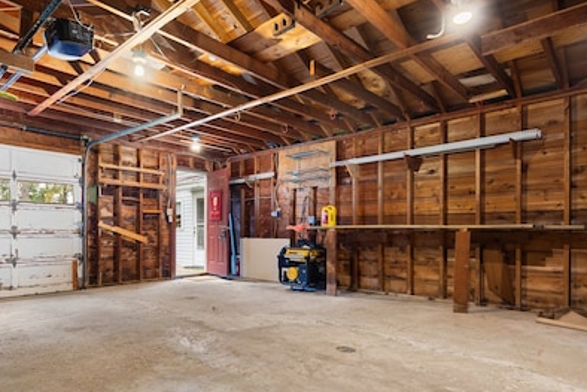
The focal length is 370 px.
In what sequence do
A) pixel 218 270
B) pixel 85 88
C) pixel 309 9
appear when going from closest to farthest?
pixel 309 9 → pixel 85 88 → pixel 218 270

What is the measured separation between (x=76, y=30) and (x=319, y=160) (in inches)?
206

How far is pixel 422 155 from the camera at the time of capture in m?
6.41

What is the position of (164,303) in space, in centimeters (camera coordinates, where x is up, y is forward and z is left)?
(-160, 504, 193)

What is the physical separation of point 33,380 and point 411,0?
4.31m

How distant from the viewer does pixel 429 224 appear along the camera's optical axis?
247 inches

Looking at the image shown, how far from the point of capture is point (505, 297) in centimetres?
556

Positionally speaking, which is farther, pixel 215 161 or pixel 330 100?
pixel 215 161

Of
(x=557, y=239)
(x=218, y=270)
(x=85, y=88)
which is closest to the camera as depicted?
(x=85, y=88)

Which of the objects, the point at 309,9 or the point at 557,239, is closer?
the point at 309,9

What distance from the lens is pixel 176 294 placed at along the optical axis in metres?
5.88

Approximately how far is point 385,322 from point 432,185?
2.73 metres

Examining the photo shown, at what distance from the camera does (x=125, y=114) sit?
561 centimetres

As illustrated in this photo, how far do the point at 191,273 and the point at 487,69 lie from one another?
708 cm

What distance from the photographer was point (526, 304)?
5447mm

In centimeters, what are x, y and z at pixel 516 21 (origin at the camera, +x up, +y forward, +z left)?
(162, 418, -203)

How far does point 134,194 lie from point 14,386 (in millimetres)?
5781

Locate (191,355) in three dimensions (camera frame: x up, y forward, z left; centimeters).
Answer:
(-135, 286, 87)

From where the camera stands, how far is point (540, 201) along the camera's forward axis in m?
5.58

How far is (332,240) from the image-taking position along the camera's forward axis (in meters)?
6.47

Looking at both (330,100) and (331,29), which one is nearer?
(331,29)

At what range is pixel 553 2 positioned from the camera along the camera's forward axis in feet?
12.7

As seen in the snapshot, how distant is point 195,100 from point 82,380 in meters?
4.30
